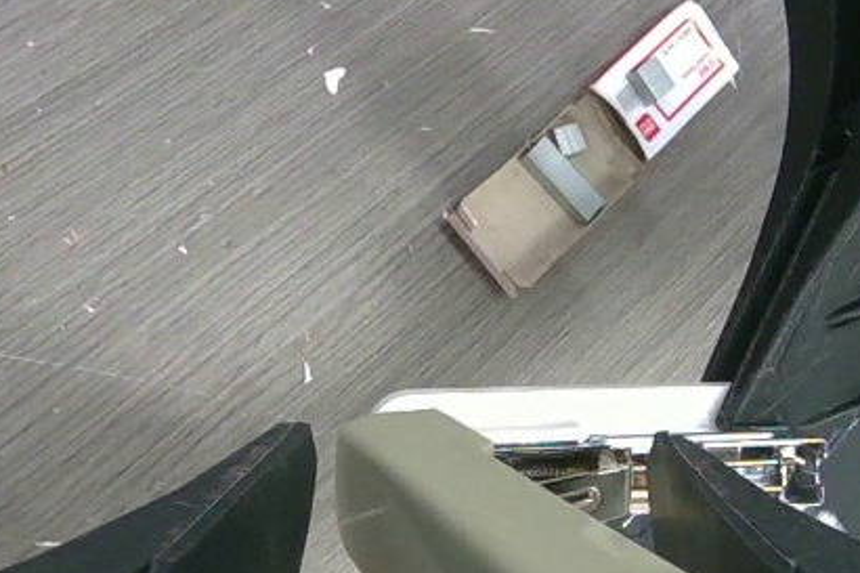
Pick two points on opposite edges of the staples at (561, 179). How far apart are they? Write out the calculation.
Actual span ≈ 3.7 cm
Opposite edges: (532, 150), (597, 215)
Apparent span = sqrt((597 - 532)^2 + (215 - 150)^2) = 92 px
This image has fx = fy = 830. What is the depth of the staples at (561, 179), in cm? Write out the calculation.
Depth = focal length * actual span / apparent span = 830 * 3.7 / 92 = 33.4 cm
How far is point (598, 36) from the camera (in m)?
0.35
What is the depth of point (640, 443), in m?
0.18
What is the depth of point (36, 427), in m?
0.25
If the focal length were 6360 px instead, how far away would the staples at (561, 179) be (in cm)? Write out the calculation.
Depth = focal length * actual span / apparent span = 6360 * 3.7 / 92 = 255.8 cm
